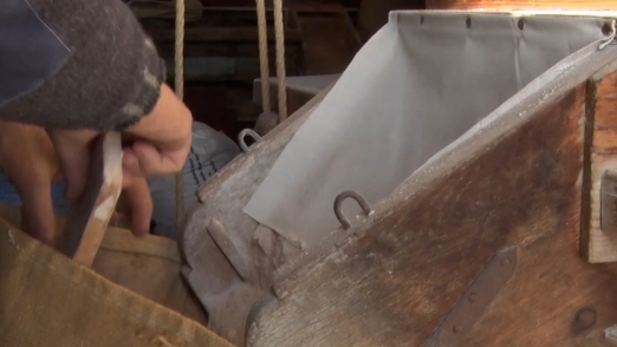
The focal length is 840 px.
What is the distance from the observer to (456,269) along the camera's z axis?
0.90 metres

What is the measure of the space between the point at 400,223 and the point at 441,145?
49cm

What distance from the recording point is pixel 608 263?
3.17 ft

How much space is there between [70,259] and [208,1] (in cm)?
469

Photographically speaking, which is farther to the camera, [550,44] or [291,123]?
[291,123]

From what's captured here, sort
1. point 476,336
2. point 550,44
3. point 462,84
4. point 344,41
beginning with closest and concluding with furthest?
point 476,336, point 550,44, point 462,84, point 344,41

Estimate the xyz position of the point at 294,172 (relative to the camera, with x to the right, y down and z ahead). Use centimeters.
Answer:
(-2, 0, 134)

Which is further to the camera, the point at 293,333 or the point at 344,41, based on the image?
the point at 344,41

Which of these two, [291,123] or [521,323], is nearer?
[521,323]

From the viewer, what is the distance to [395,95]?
1.47 meters

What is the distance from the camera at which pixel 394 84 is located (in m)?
1.48

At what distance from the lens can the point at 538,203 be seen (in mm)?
913

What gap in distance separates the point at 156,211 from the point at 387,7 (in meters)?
3.62

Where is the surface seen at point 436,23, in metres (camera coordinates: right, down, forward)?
(0.22, -0.25, 1.41)

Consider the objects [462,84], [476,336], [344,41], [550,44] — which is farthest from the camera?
[344,41]

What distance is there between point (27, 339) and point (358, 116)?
2.16ft

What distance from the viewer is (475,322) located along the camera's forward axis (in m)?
0.92

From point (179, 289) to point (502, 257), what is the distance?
51cm

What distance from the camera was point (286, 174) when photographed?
4.39ft

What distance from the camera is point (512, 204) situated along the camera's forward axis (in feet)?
2.96

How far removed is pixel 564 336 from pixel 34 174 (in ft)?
2.34

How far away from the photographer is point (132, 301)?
95 cm

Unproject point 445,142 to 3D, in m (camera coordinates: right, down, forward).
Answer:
(0.22, -0.05, 1.34)
